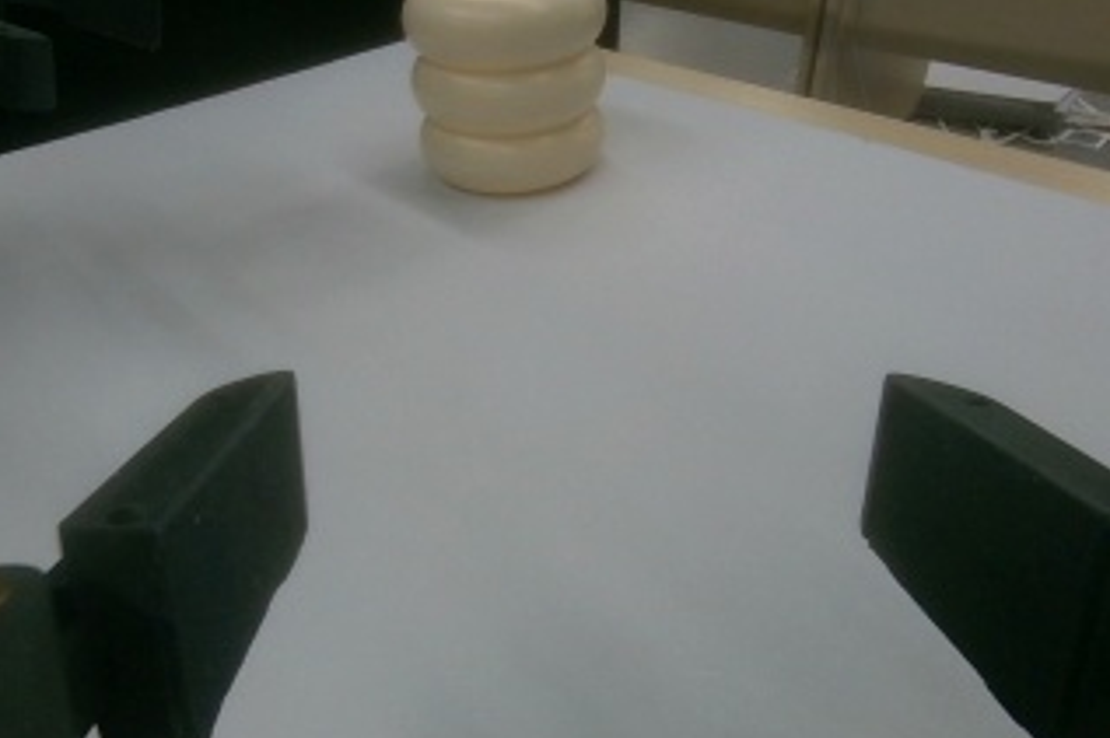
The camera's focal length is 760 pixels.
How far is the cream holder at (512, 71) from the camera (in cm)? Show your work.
Physical size ≈ 9.8 cm
Opposite edges: (414, 78), (604, 78)
Apparent size = 604 − 414 = 190 px
Depth = focal length × physical size / apparent size = 760 × 9.8 / 190 = 39.2 cm
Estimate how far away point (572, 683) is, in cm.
19.1
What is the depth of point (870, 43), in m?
1.647
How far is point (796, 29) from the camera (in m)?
1.749
